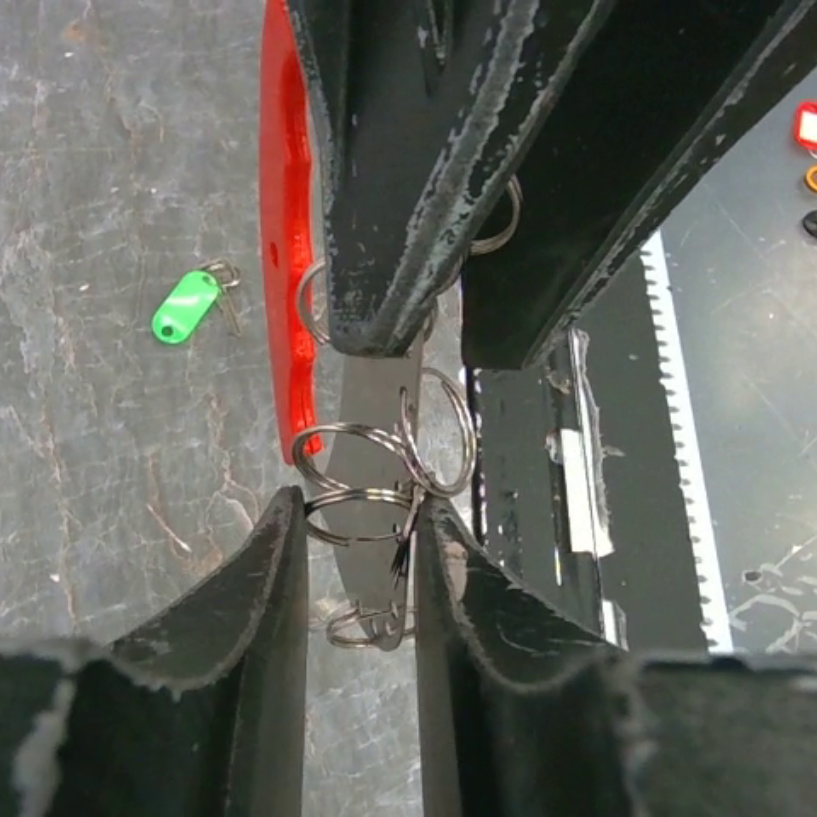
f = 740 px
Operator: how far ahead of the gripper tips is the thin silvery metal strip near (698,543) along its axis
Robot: 11.3 cm
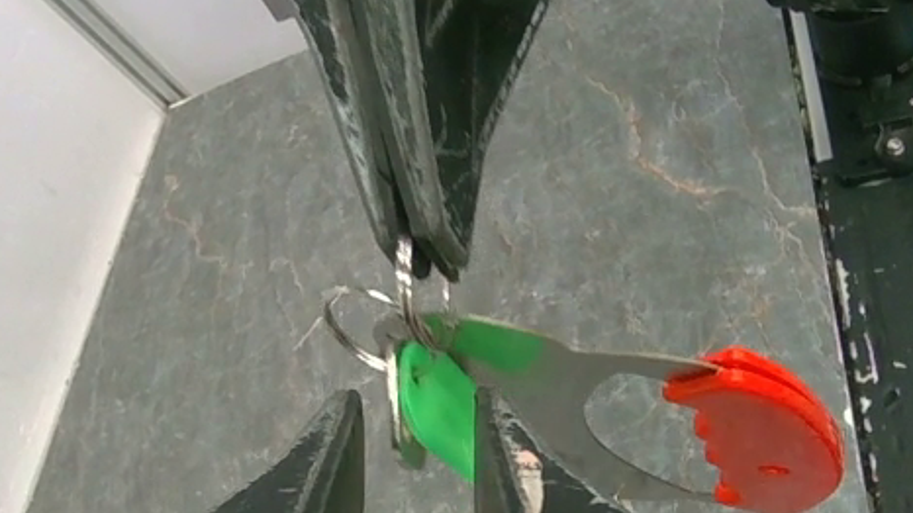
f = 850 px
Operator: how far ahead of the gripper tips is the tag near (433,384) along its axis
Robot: 0.6 cm
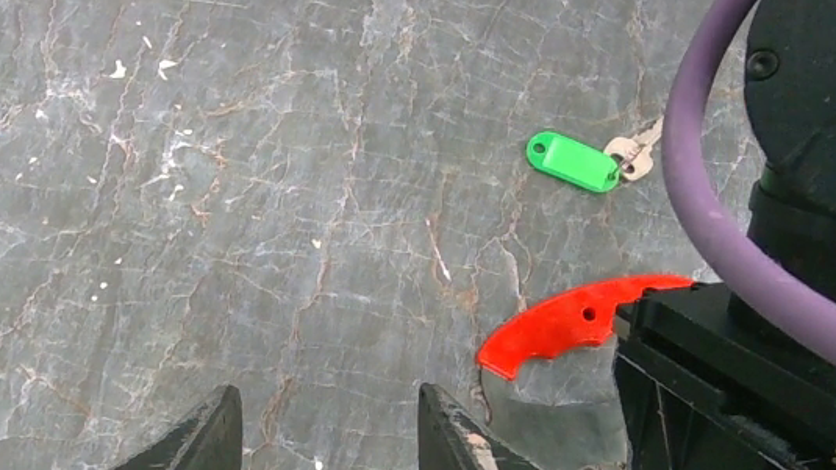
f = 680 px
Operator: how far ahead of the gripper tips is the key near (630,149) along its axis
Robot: 20.9 cm
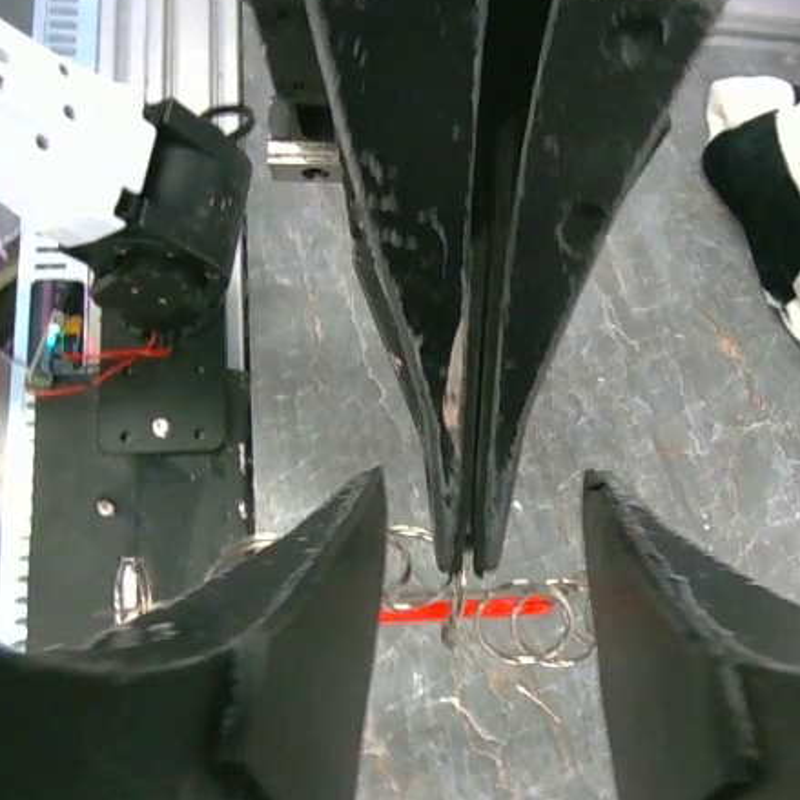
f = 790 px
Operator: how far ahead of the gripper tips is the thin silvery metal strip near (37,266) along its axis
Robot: 27.6 cm
